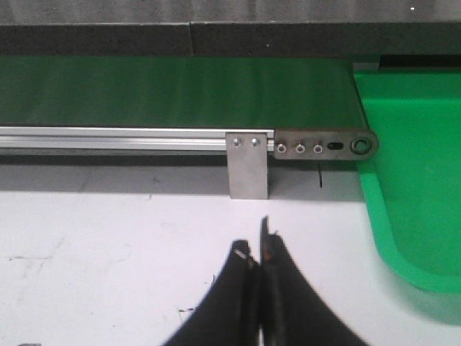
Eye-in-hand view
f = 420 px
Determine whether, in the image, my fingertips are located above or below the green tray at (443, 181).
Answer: The fingertips appear below the green tray at (443, 181) in the image.
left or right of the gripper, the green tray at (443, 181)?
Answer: Right!
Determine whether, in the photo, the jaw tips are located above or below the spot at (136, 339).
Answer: The jaw tips appear above the spot at (136, 339) in the photo.
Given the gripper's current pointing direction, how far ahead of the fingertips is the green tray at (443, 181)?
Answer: Looks like 249 millimeters.
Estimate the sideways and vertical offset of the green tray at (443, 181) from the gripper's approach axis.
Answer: Move 168 millimeters right and 84 millimeters down.
